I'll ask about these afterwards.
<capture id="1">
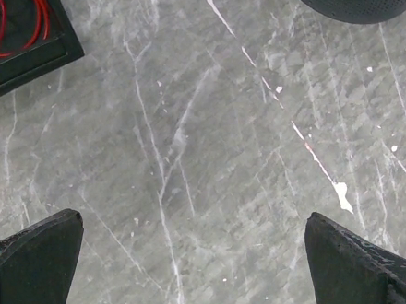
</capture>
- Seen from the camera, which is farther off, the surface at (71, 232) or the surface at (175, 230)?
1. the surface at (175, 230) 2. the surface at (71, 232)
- 1
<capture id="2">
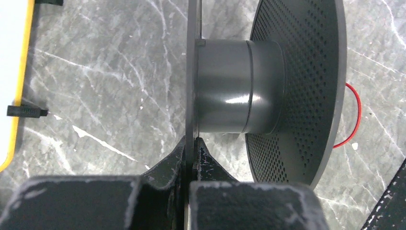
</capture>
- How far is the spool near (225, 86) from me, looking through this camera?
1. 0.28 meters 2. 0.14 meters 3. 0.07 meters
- 2
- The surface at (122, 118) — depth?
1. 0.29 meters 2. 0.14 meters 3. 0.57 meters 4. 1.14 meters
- 1
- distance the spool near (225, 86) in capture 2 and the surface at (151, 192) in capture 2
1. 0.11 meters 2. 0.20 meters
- 1
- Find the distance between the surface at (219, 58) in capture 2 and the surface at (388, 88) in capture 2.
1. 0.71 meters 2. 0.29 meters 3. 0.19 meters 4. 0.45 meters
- 2
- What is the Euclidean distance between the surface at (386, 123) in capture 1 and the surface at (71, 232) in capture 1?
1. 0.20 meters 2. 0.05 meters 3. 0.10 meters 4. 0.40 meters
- 4
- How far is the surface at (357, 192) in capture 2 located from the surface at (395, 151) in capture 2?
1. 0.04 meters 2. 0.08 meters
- 2
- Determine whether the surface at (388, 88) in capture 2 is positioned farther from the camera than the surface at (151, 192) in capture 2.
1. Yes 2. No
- 1
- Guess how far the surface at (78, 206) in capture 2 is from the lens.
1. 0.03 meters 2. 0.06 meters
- 1
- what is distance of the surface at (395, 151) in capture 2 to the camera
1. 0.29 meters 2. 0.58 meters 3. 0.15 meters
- 1
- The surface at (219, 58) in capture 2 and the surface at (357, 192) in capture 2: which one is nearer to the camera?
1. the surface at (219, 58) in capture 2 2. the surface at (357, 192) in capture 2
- 1
